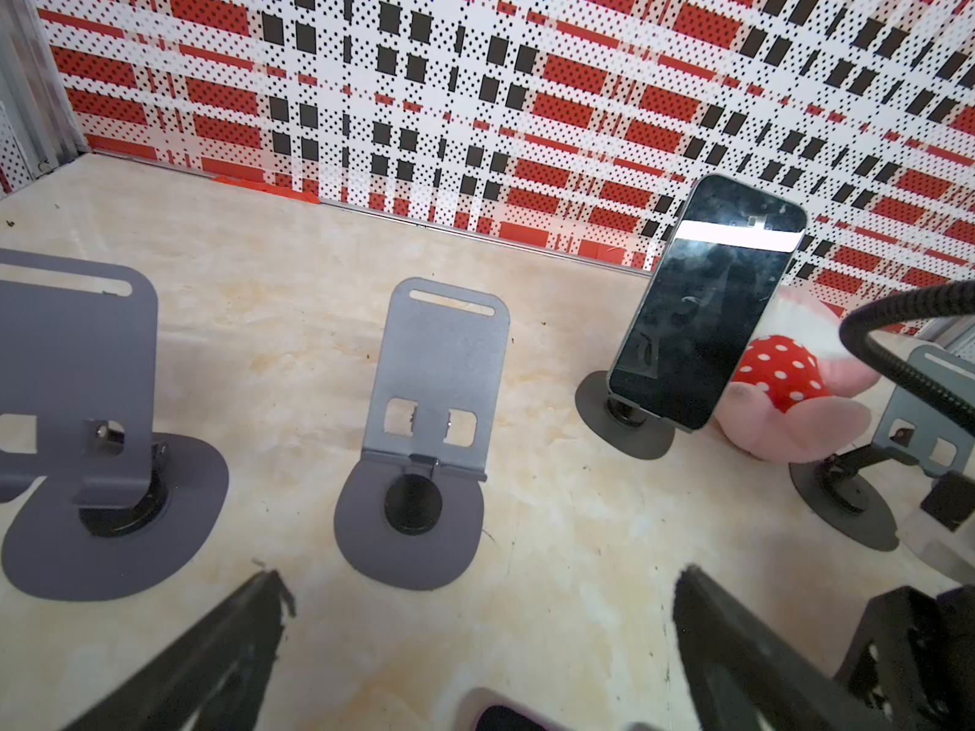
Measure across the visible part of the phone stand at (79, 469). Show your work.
True size ≈ 13.7 cm
Edge pixels: (60, 599), (110, 265)
Size in pixels = √((110 − 60)² + (599 − 265)²) = 338 px
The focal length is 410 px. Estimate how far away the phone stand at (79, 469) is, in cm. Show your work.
Distance from the camera = focal length × true size / size in pixels = 410 × 13.7 / 338 = 16.6 cm
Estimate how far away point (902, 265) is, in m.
0.59
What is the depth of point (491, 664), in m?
0.20
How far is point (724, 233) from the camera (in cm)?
26.0
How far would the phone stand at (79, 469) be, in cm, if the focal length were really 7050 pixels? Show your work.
Distance from the camera = focal length × true size / size in pixels = 7050 × 13.7 / 338 = 285.8 cm
